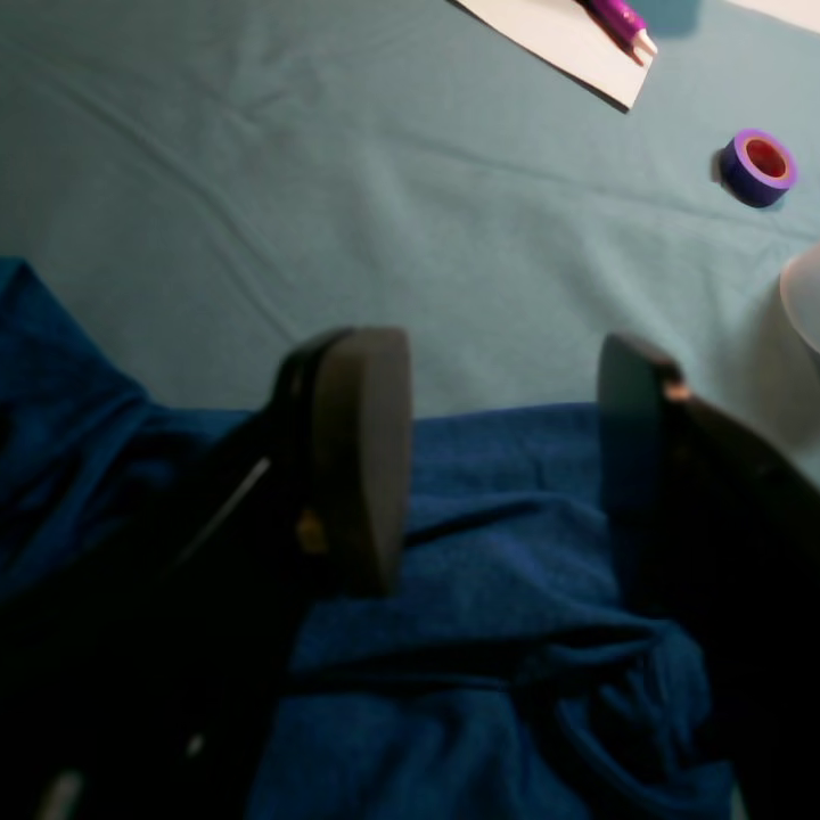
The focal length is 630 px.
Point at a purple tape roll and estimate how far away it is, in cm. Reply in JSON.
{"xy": [757, 163], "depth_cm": 41.8}
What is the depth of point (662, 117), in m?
0.41
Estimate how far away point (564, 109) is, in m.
0.38
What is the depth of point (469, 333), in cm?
29.4
